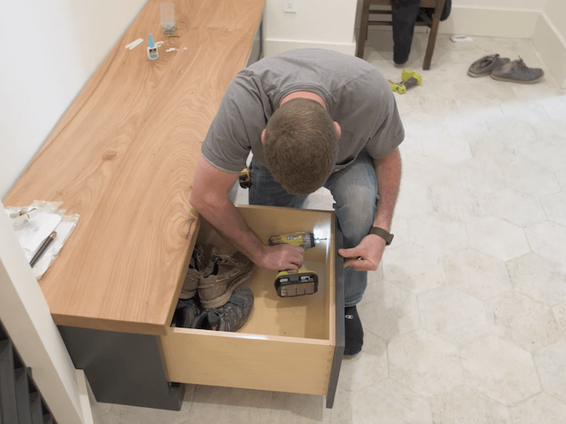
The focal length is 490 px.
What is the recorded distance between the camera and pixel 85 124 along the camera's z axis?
151cm

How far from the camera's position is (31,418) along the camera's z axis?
1.03 metres

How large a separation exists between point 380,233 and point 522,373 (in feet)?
2.04

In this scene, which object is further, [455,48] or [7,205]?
[455,48]

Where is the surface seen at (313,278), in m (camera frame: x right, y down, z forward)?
(0.08, 0.19, 1.35)

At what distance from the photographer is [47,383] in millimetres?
1090

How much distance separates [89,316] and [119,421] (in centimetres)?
46

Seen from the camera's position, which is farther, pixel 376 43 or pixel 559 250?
pixel 376 43

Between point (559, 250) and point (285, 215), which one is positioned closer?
point (285, 215)

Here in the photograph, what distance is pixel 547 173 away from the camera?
7.07ft

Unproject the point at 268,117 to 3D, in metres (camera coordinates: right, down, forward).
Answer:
(-0.03, -0.23, 1.16)

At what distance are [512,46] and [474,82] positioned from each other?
22.2 inches

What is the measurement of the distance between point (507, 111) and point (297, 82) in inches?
71.4

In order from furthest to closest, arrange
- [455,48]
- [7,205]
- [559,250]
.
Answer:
[455,48] > [559,250] > [7,205]

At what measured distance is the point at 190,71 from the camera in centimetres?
177

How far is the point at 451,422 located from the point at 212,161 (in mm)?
958

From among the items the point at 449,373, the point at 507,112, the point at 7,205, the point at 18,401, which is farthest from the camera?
the point at 507,112

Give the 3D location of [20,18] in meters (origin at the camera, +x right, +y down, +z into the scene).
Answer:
(-0.70, -0.52, 1.30)

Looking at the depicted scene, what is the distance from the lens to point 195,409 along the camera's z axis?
1.36 meters

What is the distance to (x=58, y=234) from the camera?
1192 mm

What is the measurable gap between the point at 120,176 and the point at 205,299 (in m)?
0.41

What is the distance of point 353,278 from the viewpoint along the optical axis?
1.44 meters

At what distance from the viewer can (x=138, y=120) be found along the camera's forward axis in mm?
1542
